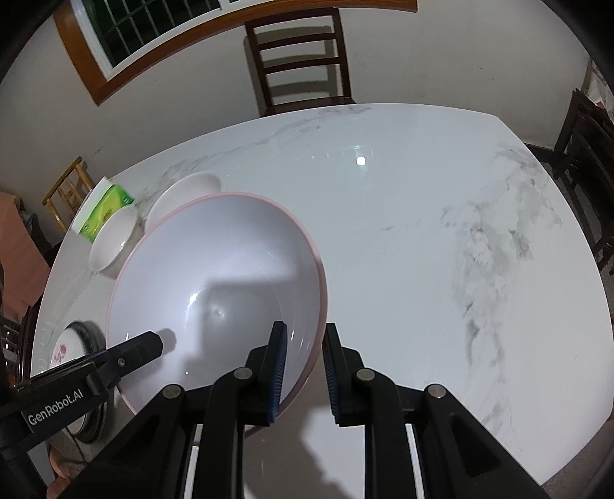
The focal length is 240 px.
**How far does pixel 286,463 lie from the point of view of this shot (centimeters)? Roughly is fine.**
Approximately 15 centimeters.

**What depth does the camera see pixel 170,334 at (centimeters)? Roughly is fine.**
16 centimeters from the camera.

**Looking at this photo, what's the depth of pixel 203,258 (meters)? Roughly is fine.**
I'd estimate 0.17 meters.

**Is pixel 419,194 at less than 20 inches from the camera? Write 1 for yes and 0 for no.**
1

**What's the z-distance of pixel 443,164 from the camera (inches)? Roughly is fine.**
11 inches or so.

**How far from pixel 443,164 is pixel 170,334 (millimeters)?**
It's about 397 millimeters.

